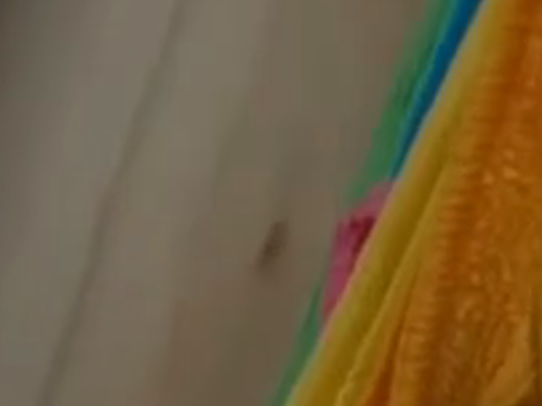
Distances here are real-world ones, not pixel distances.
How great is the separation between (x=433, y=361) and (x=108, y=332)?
62mm

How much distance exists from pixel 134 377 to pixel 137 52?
0.053m

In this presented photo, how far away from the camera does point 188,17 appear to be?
0.154 meters

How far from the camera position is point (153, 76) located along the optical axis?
152 millimetres

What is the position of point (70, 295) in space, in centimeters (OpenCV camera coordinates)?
(-3.1, 1.5, 14.6)

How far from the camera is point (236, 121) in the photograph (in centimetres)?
15.1

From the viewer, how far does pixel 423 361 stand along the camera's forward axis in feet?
0.336

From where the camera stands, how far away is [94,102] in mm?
151

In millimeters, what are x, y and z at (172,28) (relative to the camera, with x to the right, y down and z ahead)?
(-15, -28, 154)

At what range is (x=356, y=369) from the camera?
4.12 inches

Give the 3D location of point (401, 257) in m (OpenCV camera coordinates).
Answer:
(0.016, 0.007, 0.107)

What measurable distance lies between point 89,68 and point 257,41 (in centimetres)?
2.8

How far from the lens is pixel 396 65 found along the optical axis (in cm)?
15.3

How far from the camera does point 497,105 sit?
11.0cm

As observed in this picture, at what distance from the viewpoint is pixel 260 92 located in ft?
0.499

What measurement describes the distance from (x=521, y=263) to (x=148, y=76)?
0.074 meters

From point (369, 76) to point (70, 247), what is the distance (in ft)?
0.188

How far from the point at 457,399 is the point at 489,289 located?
0.014m
